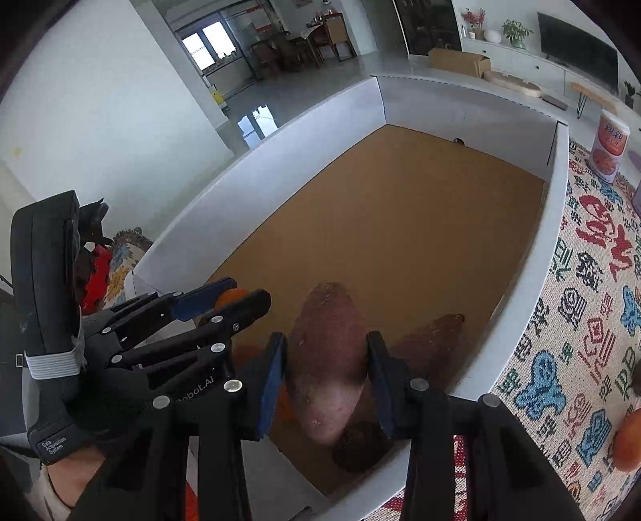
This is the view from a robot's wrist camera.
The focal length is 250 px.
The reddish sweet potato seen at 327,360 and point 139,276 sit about 0.243 m from each other.
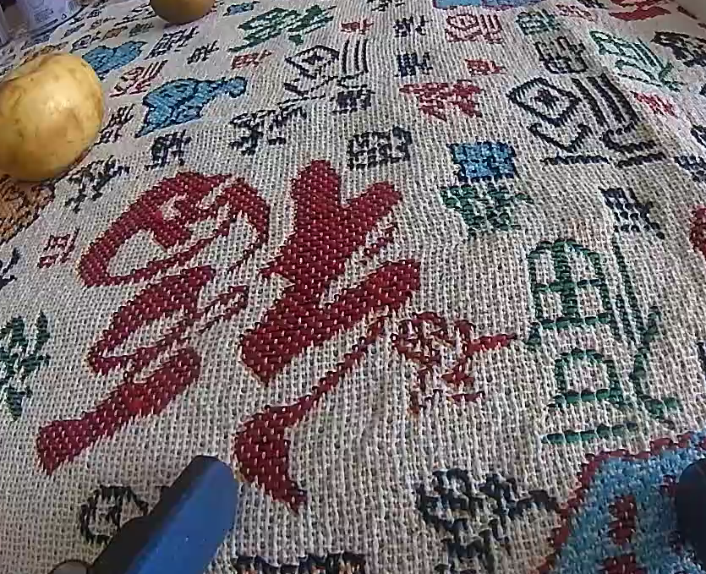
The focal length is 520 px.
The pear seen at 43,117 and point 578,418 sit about 0.226 m from each other.
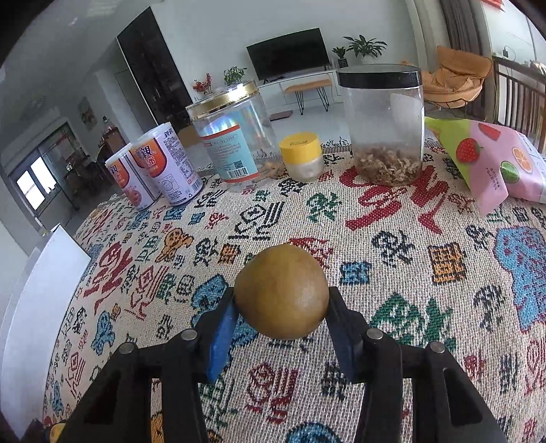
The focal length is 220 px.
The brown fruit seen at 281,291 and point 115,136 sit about 4.481 m from each other.
